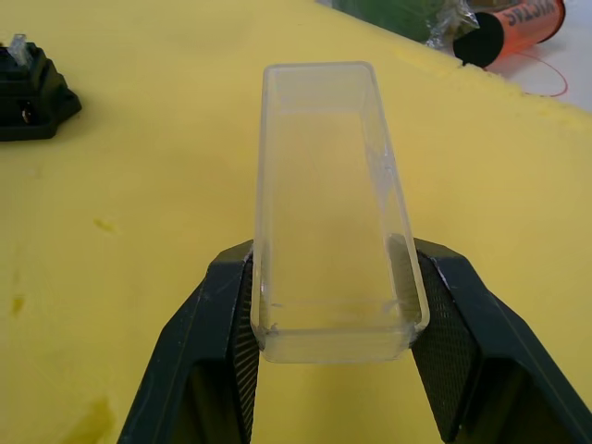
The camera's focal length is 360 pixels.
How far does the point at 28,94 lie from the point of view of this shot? 6.6 in
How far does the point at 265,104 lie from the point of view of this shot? 4.6 in
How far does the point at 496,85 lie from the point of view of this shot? 10.1 in
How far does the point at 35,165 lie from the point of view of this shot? 6.3 in
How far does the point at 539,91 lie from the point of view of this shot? 11.0 in
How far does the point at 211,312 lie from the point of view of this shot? 2.6 in
